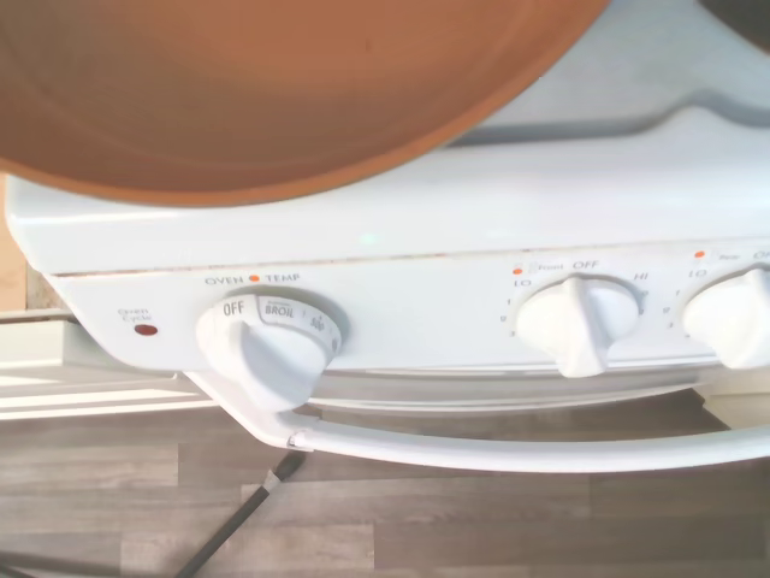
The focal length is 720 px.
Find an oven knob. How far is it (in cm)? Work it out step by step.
Location: (268, 343)
Opposite edges: (209, 309), (319, 376)
Apparent span = sqrt((319 - 209)**2 + (376 - 309)**2) = 129 px
Real span ~ 5.5 cm
Distance = focal length * real span / apparent span = 720 * 5.5 / 129 = 30.7 cm
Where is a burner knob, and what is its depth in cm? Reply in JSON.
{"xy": [576, 325], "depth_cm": 28.4}
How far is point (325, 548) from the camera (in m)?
1.139
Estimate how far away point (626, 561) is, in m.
1.123
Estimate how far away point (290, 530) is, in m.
1.144
